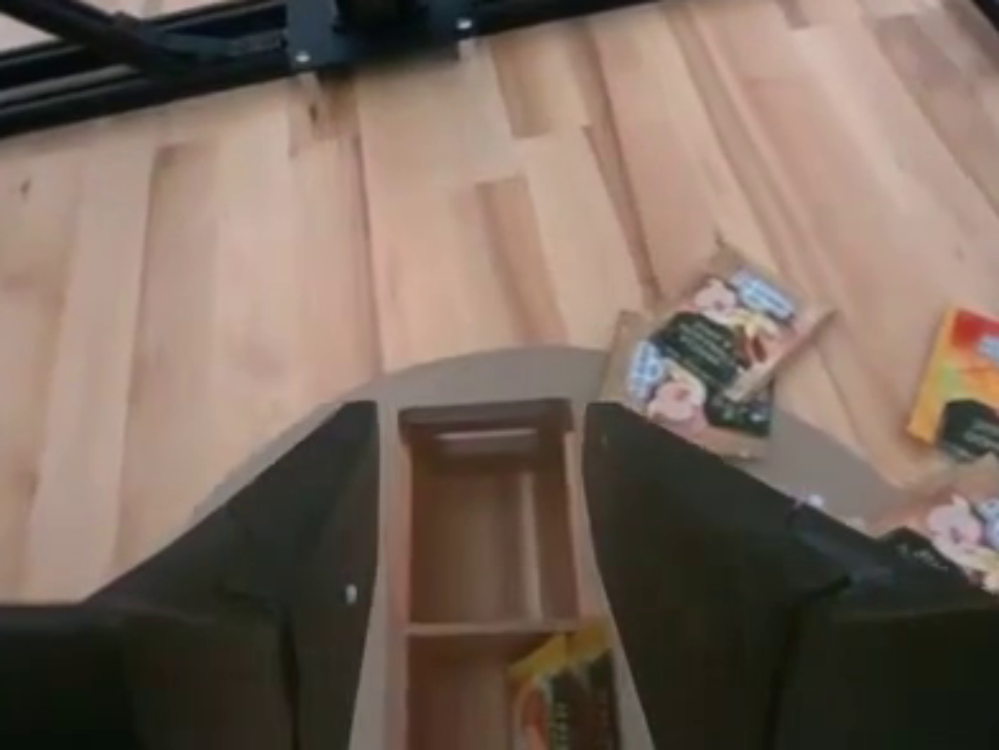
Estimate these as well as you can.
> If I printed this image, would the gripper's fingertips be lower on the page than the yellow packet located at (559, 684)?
No.
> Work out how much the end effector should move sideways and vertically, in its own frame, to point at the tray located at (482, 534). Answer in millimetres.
You'd move 20 millimetres right and 167 millimetres down.
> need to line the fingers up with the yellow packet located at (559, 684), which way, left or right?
Right, I think.
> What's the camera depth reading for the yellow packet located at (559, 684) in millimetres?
That's 281 millimetres.
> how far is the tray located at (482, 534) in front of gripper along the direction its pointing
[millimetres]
202 millimetres forward.
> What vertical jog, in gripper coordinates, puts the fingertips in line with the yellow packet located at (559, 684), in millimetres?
Shift 168 millimetres down.
